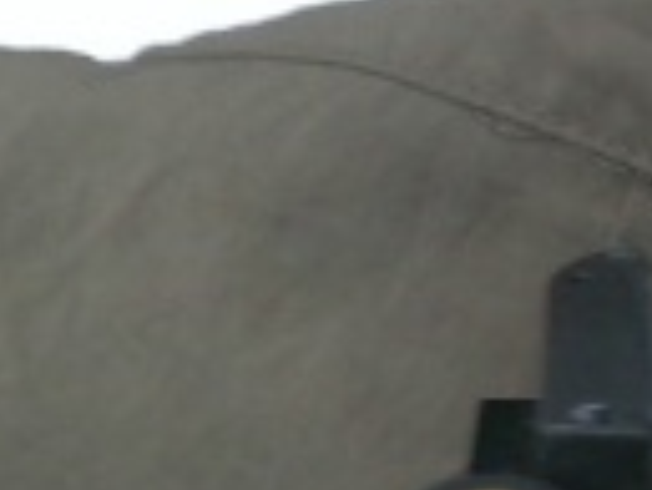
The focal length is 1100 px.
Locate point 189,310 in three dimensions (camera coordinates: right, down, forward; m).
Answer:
(-0.015, 0.008, 0.137)

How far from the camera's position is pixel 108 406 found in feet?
0.442

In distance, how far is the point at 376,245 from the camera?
0.128m

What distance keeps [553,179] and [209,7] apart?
9.1cm

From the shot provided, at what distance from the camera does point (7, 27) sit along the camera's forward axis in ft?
0.662

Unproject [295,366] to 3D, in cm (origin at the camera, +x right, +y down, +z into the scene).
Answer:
(-0.3, 1.4, 12.7)

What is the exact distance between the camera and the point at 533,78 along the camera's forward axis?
0.399 feet

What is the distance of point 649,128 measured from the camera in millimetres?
116

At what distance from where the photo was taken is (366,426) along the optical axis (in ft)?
0.397

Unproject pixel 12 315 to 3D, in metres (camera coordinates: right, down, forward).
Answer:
(-0.038, 0.009, 0.149)

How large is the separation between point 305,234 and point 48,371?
3.5 cm

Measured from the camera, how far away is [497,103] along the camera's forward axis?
12.3 cm

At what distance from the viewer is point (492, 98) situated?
0.123 m

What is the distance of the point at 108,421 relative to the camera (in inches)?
5.27
